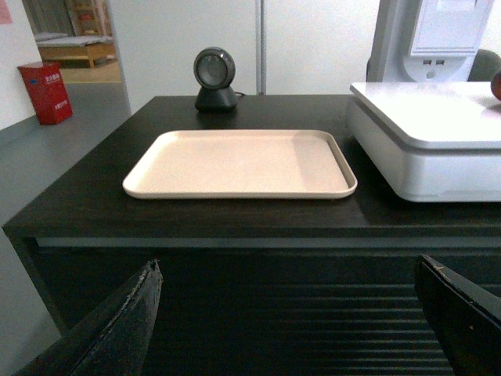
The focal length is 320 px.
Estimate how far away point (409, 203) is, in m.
0.376
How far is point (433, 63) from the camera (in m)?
0.596
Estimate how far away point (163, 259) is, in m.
0.363
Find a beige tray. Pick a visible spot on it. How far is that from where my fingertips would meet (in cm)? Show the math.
Where the fingertips would meet: at (285, 266), depth ≈ 10.0 cm
Beige tray: at (239, 164), depth ≈ 47.7 cm
Ahead = object depth − fingertip depth = 47.7 − 10.0 = 37.7 cm
Right of the fingertips ≈ -3.7 cm
Down from the fingertips ≈ -7.0 cm
Straight-line distance = √(ahead² + right² + down²) = √(37.7² + (-3.7)² + (-7.0)²) = 38.5 cm
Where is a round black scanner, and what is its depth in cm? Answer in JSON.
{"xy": [215, 78], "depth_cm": 68.9}
